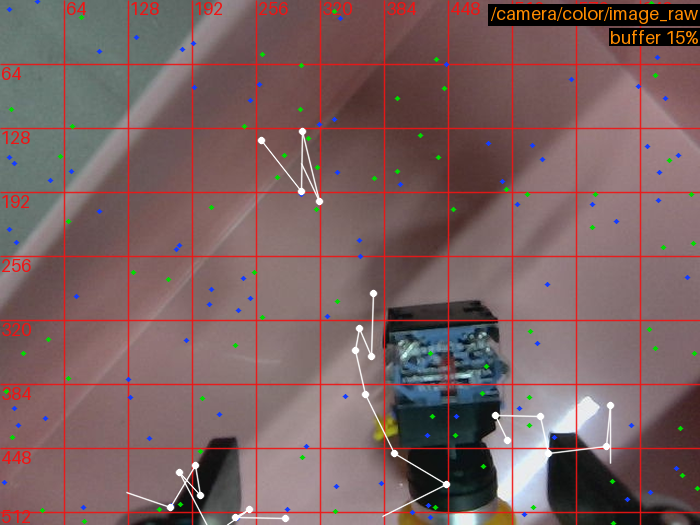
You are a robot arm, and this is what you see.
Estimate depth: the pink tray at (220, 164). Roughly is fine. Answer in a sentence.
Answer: That's 12 centimetres.
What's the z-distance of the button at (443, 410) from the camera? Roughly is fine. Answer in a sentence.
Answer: The button at (443, 410) sits about 15 centimetres away.
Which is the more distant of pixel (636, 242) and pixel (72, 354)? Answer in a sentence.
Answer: I'd go with pixel (636, 242).
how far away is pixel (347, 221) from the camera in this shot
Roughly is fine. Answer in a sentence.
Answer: Pixel (347, 221) sits about 17 centimetres away.
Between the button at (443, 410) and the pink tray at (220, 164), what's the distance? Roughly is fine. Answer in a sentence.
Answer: My estimate is 10 centimetres.
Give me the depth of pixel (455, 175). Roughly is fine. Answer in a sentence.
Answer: I'd say 17 centimetres.
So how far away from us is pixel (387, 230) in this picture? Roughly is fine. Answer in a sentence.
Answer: I'd say 17 centimetres.
